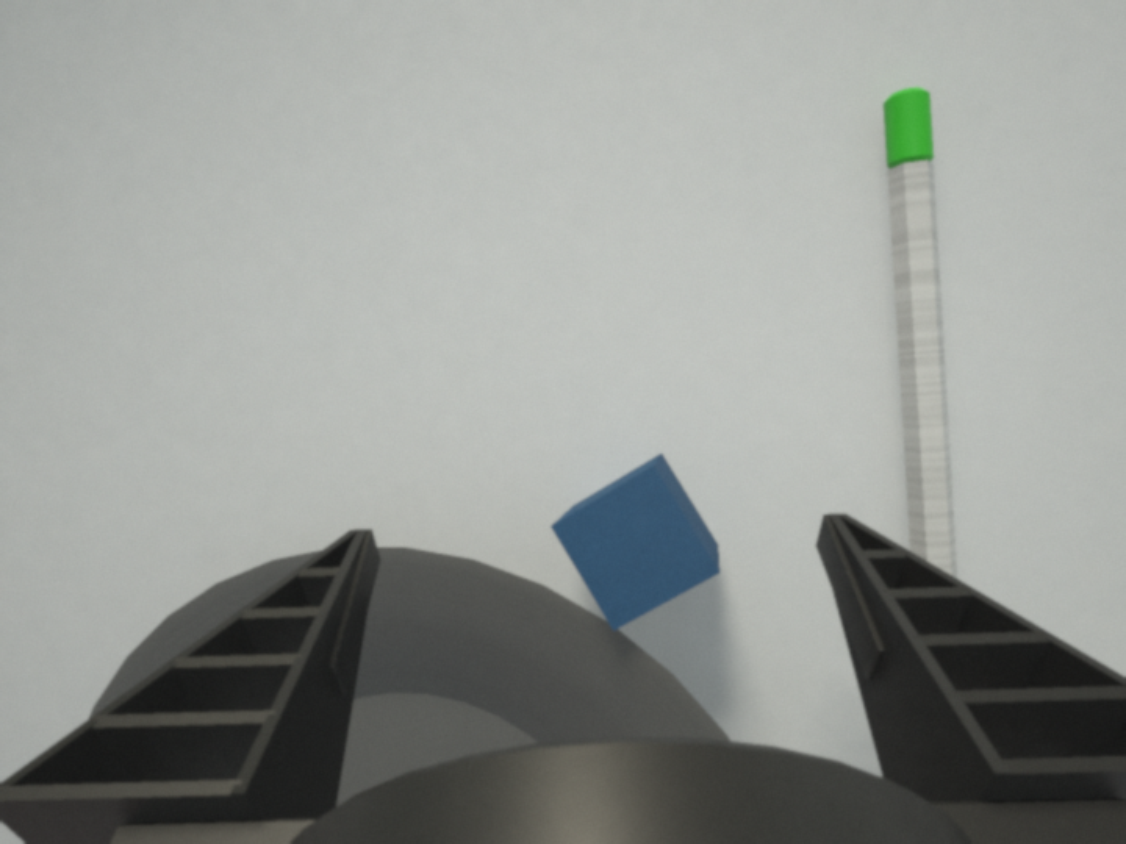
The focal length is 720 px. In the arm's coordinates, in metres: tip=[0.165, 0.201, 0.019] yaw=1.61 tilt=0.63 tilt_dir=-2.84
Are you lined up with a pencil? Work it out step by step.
Pencil: at (920, 325)
Going straight down, the gripper lands at: (604, 526)
Error right in the picture ≈ 0.058 m
Error up in the picture ≈ 0.035 m
Picture right, in the arm's axes = (cos(yaw), sin(yaw)) = (cos(1.61), sin(1.61)) = (-0.039, 0.999)
Picture up, in the arm's axes = (-sin(yaw), cos(yaw)) = (-0.999, -0.039)
Move = error right × picture right + error up × picture up = 0.058 × (-0.039, 0.999) + 0.035 × (-0.999, -0.039) = (-0.037, 0.057) m
Target = tip + move = (0.165, 0.201) + (-0.037, 0.057) = (0.128, 0.258) m
Length of the move = √((-0.037)² + 0.057²) = 0.068 m
Lined up (within 0.02 m)? 0.068 ≥ 0.02, so no
